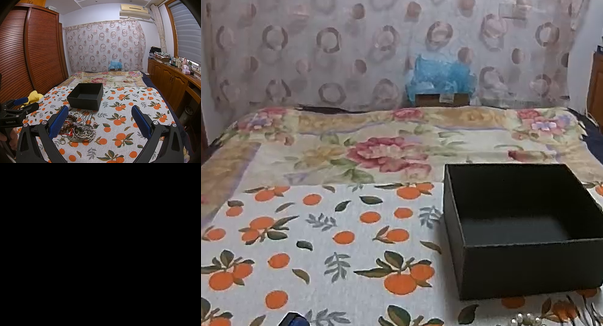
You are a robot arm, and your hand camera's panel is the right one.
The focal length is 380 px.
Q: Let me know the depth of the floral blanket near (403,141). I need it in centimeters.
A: Roughly 131.1 centimeters.
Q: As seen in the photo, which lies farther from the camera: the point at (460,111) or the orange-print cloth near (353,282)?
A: The point at (460,111).
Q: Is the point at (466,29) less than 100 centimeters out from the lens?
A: No.
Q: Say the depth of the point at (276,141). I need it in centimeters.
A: Roughly 127.7 centimeters.
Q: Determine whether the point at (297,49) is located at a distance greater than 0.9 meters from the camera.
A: Yes.
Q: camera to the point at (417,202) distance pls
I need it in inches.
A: Roughly 16.0 inches.
